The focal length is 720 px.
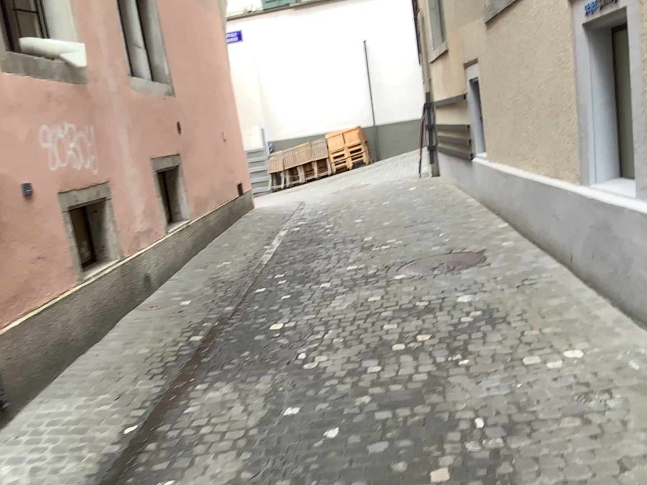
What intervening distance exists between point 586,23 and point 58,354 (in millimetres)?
3884

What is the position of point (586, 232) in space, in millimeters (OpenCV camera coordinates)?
(1681, -59, 4633)

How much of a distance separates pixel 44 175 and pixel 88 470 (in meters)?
2.37

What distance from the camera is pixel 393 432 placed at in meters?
3.17

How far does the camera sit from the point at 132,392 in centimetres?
418

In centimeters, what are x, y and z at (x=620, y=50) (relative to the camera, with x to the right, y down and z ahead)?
(167, -108, 410)

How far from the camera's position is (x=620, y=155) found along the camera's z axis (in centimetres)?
425

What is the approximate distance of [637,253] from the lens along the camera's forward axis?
12.6 feet

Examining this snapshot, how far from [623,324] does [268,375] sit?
200 cm

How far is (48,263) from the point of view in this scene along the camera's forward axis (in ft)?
15.5

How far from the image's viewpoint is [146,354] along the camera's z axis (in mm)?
4821

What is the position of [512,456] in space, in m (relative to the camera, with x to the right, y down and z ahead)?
(0.73, 0.83, 2.79)

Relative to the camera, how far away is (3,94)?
176 inches

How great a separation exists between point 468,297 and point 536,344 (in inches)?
42.4

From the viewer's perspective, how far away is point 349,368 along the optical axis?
4.03 m

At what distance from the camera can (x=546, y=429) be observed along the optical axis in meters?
2.94

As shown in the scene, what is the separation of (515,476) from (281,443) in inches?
43.4
